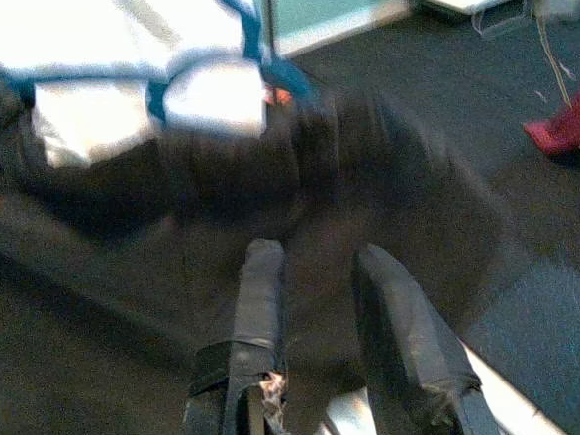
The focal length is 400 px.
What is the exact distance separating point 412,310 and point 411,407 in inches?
0.63

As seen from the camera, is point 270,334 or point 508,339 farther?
point 508,339

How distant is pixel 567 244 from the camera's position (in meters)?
0.964

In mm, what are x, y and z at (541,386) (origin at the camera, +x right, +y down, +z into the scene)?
(474, 318, 767)

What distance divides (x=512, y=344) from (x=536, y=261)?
230 millimetres

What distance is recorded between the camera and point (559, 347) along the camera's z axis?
0.813 meters

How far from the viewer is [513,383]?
2.541 ft

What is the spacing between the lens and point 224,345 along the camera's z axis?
0.223 feet

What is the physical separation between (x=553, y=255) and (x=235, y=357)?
1.081 m

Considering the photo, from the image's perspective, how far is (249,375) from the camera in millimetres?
63

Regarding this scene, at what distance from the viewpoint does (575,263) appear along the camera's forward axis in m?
0.931

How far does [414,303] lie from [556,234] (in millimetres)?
1099

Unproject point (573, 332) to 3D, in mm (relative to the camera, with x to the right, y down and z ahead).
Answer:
(577, 234, 830)

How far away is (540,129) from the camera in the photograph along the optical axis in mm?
1227

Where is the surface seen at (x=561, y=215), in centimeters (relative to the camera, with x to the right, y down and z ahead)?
(68.0, -0.5, 101.7)

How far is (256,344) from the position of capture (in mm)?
67

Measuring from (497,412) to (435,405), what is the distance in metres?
0.845

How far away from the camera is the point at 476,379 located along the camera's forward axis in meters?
0.067

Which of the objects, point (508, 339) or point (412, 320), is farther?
point (508, 339)
